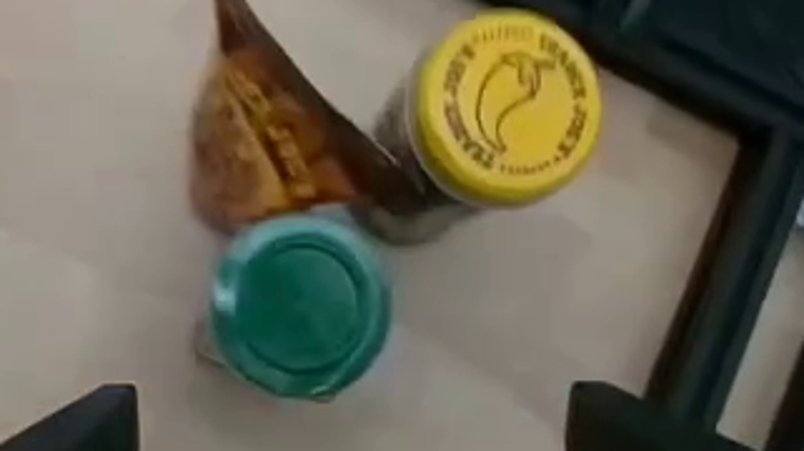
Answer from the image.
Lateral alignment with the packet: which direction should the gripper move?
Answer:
left
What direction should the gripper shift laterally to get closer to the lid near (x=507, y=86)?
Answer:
right
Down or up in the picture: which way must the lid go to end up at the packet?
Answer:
down
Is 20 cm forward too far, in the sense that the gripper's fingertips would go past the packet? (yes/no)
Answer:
yes
